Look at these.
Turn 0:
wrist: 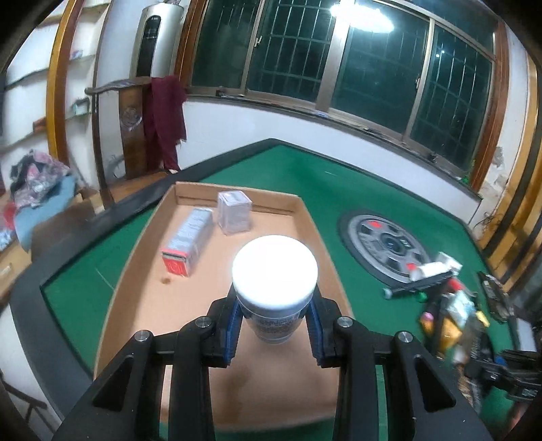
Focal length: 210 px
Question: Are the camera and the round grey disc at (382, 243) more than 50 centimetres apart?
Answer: no

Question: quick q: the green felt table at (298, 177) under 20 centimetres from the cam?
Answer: no

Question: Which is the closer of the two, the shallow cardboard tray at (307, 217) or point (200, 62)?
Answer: the shallow cardboard tray at (307, 217)

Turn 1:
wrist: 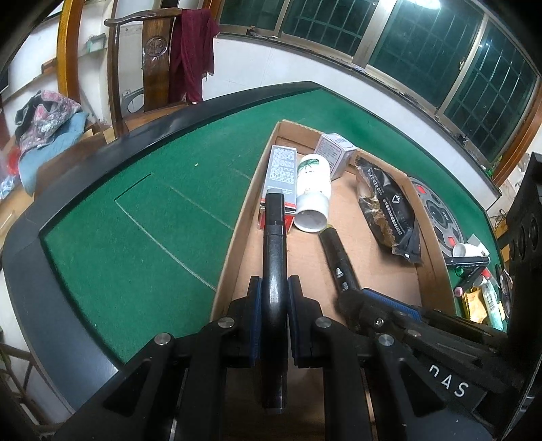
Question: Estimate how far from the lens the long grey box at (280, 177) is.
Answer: 17.2 centimetres

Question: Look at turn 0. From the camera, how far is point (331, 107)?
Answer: 121.7 centimetres

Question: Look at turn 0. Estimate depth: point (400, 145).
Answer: 107.8 centimetres

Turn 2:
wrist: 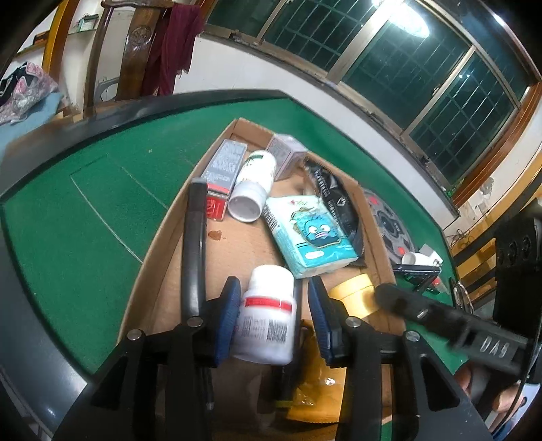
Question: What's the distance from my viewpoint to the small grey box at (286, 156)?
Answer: 22.1 centimetres

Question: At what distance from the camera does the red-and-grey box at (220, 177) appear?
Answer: 16.1 centimetres

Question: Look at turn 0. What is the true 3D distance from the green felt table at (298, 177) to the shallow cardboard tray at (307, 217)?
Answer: 24.2 centimetres

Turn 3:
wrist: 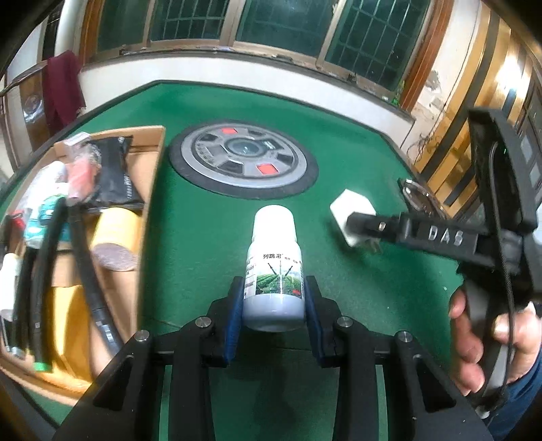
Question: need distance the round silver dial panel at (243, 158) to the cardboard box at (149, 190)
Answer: 16.0 centimetres

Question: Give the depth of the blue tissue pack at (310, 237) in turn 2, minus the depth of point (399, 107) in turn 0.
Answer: -87.1 centimetres

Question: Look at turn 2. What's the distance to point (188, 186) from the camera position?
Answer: 13.3 centimetres

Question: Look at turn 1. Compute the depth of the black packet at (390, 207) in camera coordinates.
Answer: 19.0 centimetres

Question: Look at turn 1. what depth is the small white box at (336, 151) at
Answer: 20.6 centimetres

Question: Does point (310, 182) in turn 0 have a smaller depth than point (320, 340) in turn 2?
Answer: no

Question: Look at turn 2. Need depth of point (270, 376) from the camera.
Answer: 10.8 centimetres

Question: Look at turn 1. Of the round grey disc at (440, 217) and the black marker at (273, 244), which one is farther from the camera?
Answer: the round grey disc

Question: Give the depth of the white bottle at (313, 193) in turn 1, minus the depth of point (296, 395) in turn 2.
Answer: 7.1 centimetres

